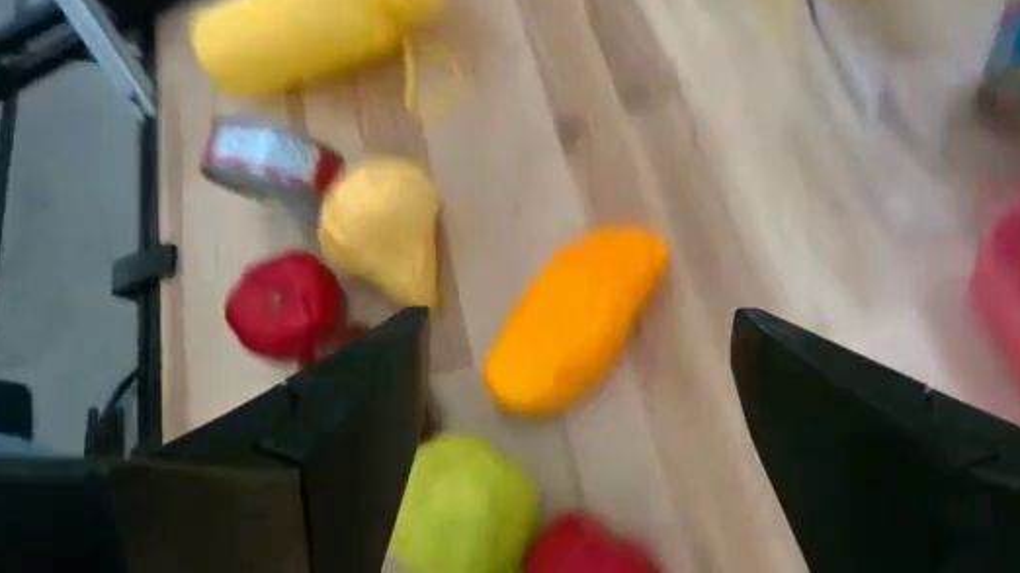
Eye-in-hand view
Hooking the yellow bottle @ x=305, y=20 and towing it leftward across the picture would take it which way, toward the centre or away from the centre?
Away from the centre.

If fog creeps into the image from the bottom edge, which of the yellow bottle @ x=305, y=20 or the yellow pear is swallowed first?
The yellow pear.

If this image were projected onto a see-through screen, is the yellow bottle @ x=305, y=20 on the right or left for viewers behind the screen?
Right.

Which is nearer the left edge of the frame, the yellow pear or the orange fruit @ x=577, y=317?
The yellow pear.

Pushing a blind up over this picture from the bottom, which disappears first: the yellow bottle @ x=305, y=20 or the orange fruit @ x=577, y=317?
The orange fruit.

